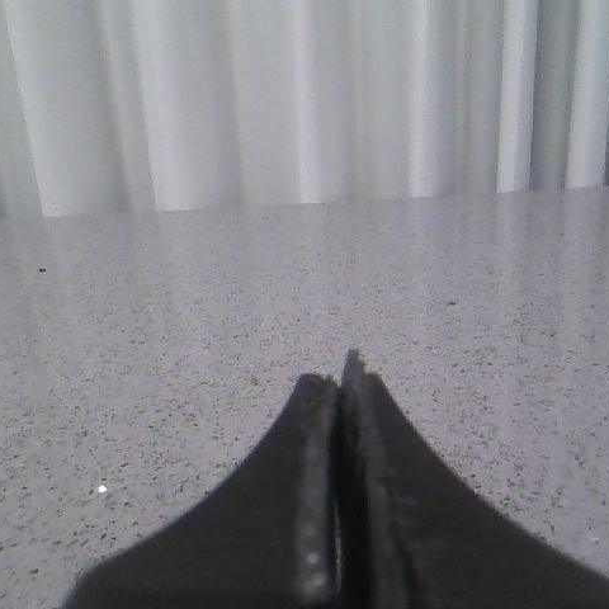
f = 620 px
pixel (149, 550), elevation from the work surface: 4.7 in
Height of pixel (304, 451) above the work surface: 4.4 in
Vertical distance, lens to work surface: 6.5 in
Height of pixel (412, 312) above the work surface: 0.0 in
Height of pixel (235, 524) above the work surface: 4.6 in
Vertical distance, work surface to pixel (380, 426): 4.4 in
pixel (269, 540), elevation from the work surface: 4.6 in
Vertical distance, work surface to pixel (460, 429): 0.0 in
